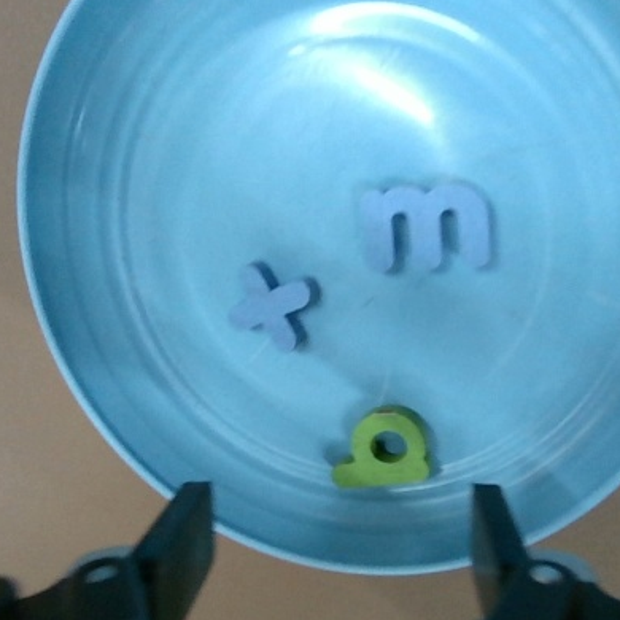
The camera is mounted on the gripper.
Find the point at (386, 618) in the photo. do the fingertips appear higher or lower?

higher

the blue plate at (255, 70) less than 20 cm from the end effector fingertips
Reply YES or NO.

YES

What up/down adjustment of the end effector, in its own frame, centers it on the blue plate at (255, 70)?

up: 12.7 cm

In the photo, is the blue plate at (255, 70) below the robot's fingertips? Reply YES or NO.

NO

